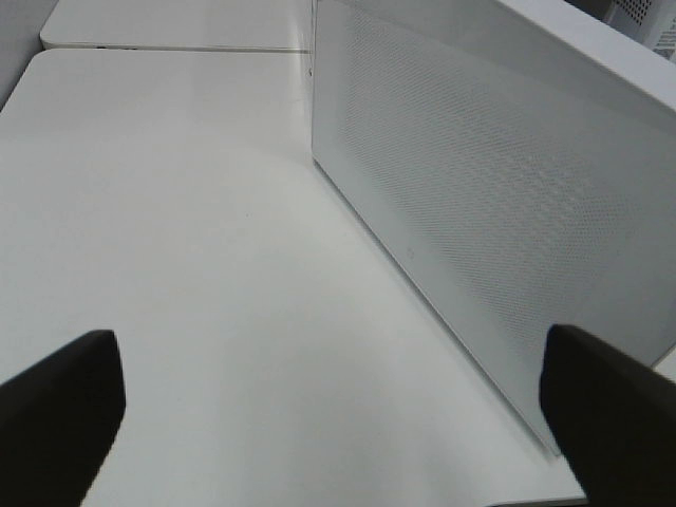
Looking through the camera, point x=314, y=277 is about 45.0 cm away.
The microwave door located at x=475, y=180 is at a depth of 32.9 cm.
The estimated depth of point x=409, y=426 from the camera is 36.6 cm.
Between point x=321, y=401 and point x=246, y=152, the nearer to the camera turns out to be point x=321, y=401.
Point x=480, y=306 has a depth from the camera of 37.3 cm.
